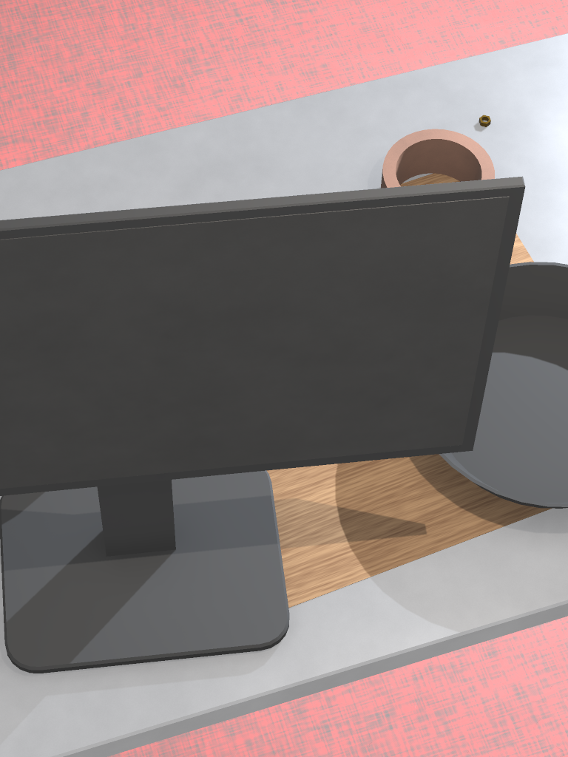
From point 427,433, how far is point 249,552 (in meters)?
0.204

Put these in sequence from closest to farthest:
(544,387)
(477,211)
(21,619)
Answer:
1. (477,211)
2. (21,619)
3. (544,387)

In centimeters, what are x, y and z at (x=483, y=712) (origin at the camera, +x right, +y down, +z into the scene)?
(25.2, 42.2, 236.7)

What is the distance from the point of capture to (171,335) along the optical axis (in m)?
1.215

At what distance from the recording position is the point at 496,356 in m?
1.594

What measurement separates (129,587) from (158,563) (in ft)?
0.099

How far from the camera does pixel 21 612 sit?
144.8 centimetres

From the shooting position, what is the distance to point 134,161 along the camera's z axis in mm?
1710

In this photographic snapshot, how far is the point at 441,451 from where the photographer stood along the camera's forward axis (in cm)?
138.3

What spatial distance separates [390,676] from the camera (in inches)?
94.18

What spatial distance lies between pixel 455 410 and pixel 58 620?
0.356 metres

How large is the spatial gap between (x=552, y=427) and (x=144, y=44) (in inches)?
62.91

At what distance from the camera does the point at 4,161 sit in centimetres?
284.4

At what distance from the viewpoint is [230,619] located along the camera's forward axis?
57.02 inches

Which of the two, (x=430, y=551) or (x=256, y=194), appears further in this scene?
(x=256, y=194)

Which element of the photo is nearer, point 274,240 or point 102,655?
point 274,240

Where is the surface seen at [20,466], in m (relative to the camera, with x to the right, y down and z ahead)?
(-0.187, 0.063, 1.328)
